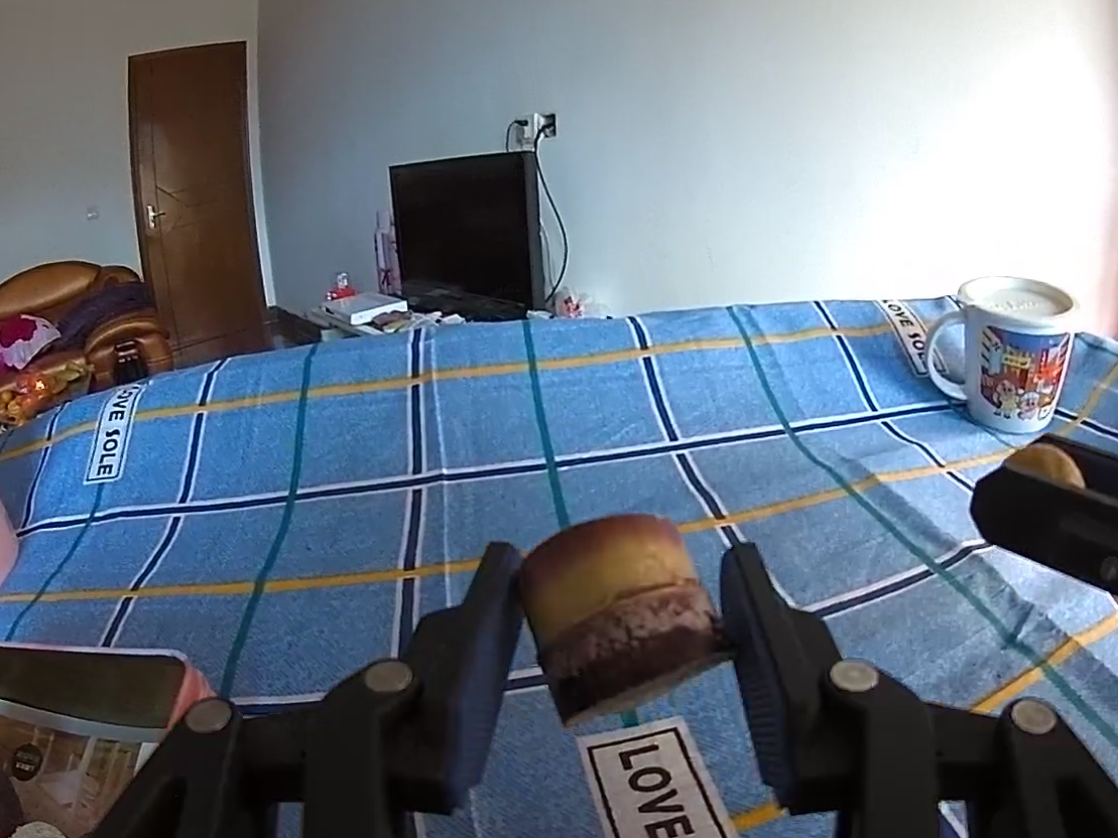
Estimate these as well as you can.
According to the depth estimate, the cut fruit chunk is 3.6 inches from the camera.
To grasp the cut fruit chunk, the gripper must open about 1.2 inches.
